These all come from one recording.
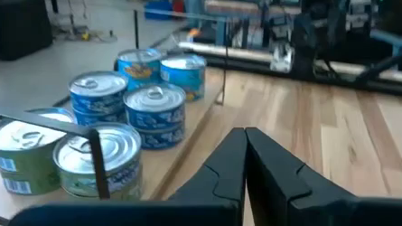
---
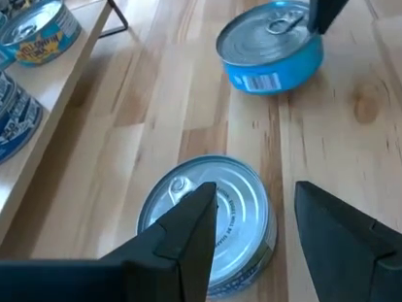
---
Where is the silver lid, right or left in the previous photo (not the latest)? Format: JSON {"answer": "left"}
